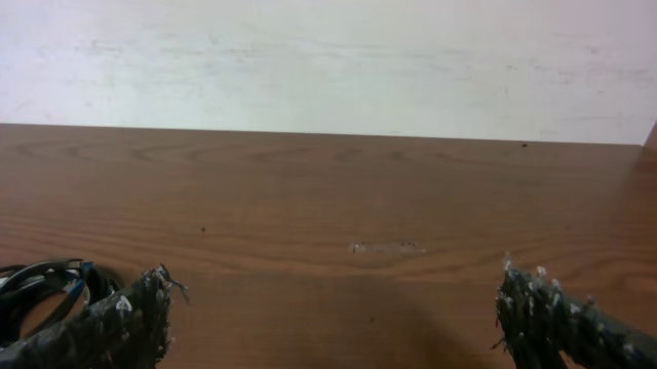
Estimate the distance from the camera to the pale scuff located at x=385, y=247. (in centimetres) No need to be exact.
36 centimeters
From where the camera sits, does the surface at x=581, y=153 lie nearer than the surface at x=537, y=194?
No
Of the surface at x=563, y=64 and the surface at x=59, y=287, which sits deeper in the scene?
The surface at x=563, y=64
Tell me the distance from the camera to the surface at x=263, y=241. (in centimetres) No need to be exact.
36 centimeters
